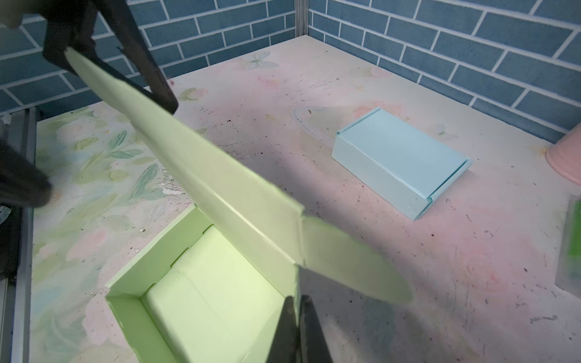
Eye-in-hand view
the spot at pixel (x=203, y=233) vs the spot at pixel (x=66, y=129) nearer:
The spot at pixel (x=203, y=233).
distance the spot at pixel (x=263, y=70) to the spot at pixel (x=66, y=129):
0.426 meters.
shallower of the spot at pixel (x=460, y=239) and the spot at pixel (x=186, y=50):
The spot at pixel (x=460, y=239).
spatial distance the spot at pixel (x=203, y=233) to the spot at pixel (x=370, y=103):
0.395 meters.
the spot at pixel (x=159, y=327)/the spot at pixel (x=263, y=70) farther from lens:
The spot at pixel (x=263, y=70).
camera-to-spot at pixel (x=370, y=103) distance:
0.433 meters.
